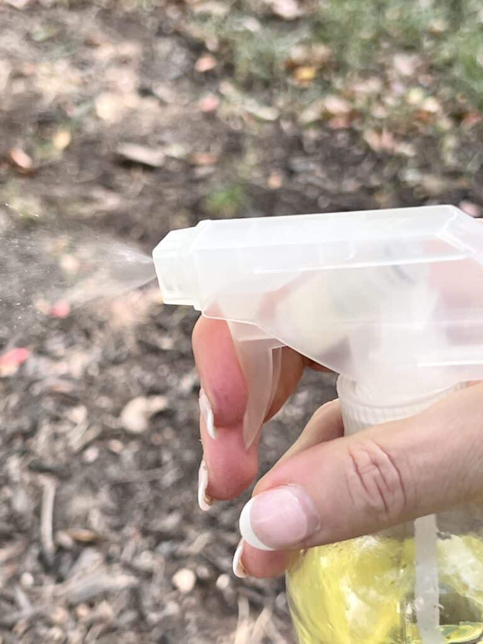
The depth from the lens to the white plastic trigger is 27.1 centimeters.
